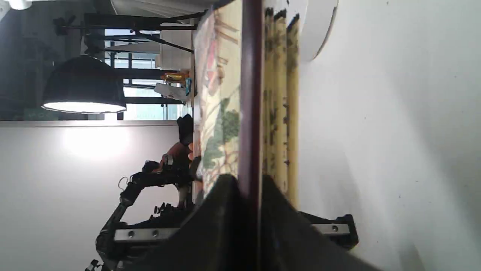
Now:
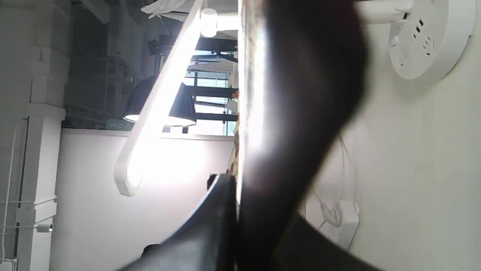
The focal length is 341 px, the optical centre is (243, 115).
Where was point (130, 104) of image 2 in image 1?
[48, 90]
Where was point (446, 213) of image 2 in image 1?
[320, 206]
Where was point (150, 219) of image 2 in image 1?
[82, 213]
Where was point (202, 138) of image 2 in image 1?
[136, 123]
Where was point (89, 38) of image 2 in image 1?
out of view
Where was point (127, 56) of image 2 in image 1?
[46, 38]
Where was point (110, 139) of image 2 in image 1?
[29, 131]
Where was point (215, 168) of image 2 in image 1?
[151, 154]
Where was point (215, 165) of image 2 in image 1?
[151, 151]
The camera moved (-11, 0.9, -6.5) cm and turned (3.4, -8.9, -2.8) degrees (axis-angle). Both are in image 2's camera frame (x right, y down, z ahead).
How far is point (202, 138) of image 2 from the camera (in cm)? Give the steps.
Same point in image 1: (136, 123)
Lens distortion: small
Corrected for the turn = (136, 123) rotated by (-3.4, 8.9, 2.8) degrees = (191, 139)
Shift in x = 191 - 202 = -11 px
Pixels from centre = 191 - 243 = -52 px
Depth = (focal length * move right - pixels from centre * move ahead) / shift = (341 * (-11) - (-52) * (-6.5)) / (-11) = (-3751 - 338) / (-11) = -4089 / (-11) = 371.7 cm
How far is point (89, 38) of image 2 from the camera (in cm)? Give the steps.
Same point in image 1: out of view, so can't triangulate
Depth by eye: about 442.3 cm
